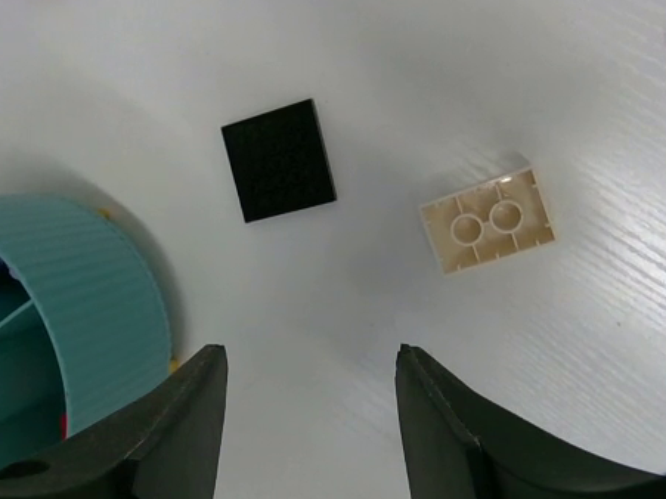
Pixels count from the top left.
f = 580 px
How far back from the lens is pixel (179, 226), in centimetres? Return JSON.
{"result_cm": 30.0}

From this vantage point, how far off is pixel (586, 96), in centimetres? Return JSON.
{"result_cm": 23.5}

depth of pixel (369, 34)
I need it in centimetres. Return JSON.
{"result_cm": 25.7}

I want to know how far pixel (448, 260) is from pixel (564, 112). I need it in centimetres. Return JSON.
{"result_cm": 7.6}

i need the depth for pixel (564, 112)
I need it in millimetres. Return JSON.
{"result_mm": 238}

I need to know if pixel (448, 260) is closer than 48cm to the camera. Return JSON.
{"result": true}

